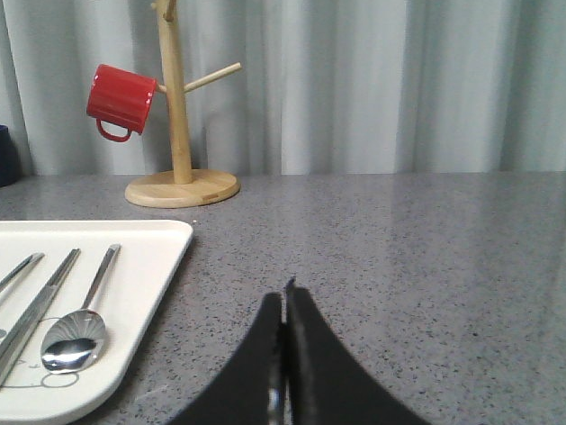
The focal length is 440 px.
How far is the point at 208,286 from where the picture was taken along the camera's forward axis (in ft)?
1.183

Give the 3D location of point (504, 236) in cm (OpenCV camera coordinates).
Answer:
(22.3, 2.4, 45.2)

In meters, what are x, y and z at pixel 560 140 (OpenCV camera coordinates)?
(0.413, -0.108, 0.667)

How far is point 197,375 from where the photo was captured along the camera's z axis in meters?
0.264

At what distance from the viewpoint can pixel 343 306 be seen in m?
0.332

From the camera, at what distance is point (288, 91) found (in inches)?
24.97

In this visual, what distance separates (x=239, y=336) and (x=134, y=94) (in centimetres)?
33.9

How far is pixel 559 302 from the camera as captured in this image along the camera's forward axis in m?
0.336

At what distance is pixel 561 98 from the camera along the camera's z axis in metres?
0.646

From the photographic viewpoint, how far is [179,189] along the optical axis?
0.568 metres

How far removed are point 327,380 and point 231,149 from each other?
614 millimetres

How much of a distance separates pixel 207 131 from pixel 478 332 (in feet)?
1.581

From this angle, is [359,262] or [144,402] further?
[359,262]

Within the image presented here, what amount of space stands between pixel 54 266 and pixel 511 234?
0.439m

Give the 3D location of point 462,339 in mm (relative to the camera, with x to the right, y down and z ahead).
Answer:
(118, 83, 295)

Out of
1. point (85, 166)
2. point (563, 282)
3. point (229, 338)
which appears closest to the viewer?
point (229, 338)

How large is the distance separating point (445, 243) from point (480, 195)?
0.588 ft

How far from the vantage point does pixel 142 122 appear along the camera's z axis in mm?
527

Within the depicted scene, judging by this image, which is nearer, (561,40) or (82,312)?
(82,312)

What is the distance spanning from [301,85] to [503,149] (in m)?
0.324

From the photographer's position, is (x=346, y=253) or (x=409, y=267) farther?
(x=346, y=253)

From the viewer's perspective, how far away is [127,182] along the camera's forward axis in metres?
0.641

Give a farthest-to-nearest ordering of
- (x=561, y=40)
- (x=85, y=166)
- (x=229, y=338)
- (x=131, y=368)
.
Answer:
(x=85, y=166)
(x=561, y=40)
(x=229, y=338)
(x=131, y=368)
